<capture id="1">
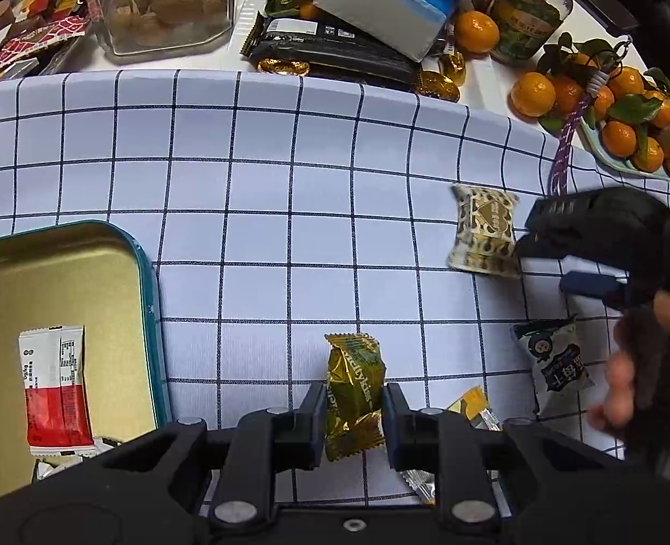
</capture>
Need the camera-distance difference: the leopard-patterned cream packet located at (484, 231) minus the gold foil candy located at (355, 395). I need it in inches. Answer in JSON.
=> {"answer_in": 4.7}
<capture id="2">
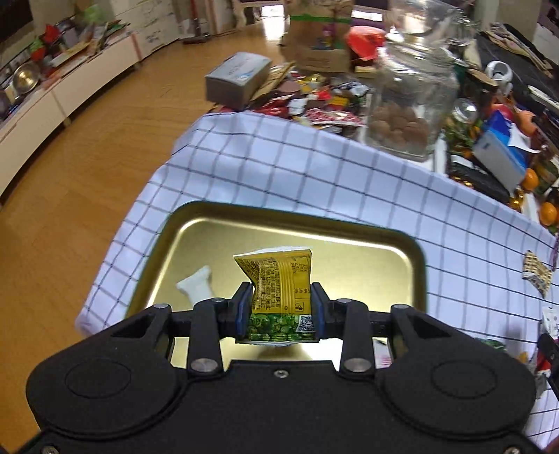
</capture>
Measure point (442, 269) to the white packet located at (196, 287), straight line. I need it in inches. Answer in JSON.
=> {"answer_in": 11.7}
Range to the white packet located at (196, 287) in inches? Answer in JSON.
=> {"answer_in": 10.5}
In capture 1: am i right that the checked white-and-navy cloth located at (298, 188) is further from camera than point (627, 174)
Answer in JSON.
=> {"answer": false}
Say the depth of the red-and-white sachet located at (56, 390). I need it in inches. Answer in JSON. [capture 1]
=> {"answer_in": 7.4}
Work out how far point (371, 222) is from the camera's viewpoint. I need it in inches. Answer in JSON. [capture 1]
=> {"answer_in": 10.5}
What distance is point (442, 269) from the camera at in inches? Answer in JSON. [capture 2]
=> {"answer_in": 11.2}
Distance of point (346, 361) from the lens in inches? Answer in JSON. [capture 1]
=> {"answer_in": 6.0}
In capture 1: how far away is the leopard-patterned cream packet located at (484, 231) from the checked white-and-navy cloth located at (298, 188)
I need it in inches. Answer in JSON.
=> {"answer_in": 5.1}
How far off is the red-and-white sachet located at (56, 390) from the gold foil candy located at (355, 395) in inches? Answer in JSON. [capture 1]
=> {"answer_in": 7.0}
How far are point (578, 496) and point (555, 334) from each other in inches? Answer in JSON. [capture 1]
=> {"answer_in": 8.5}
